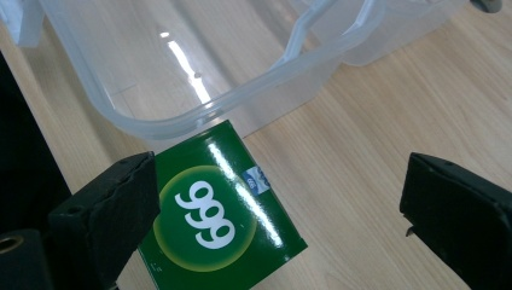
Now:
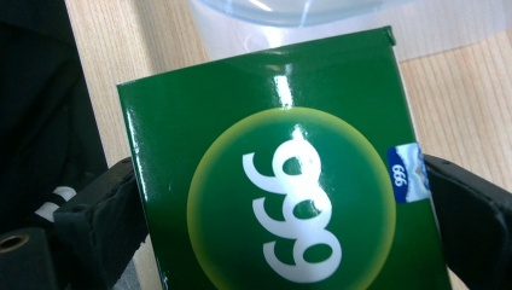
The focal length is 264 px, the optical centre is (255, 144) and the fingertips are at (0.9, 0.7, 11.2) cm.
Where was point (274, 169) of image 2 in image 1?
[191, 197]
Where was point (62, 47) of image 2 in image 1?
[44, 174]
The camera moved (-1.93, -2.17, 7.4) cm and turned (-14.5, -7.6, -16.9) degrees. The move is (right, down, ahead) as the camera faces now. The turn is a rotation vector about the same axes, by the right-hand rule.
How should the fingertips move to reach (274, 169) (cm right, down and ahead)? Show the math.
Match in image 1: (191, 197)
Lens distortion: small
Without the rotation = (191, 197) rotated by (14.5, 7.6, 16.9) degrees = (225, 115)
Parallax in y = 115 - 169 = -54 px
Pixels from centre = 115 - 144 = -29 px
Depth = (focal length * move down - pixels from centre * move ahead) / parallax = (264 * (-2.17) - (-29) * 7.4) / (-54) = (-572.88 - (-214.6)) / (-54) = -358.28 / (-54) = 6.6 cm
Right of the camera = (x - centre x) * depth / focal length = (274 - 255) * 6.6 / 264 = 0.5 cm
Down from the camera = (y - centre y) * depth / focal length = (169 - 144) * 6.6 / 264 = 0.6 cm
From the fingertips = (right, down, depth) - fingertips = (0.5, 0.6, 6.6) - (0.9, 0.7, 11.2) = (-0.4, -0.1, -4.6) cm
Between the fingers? maybe
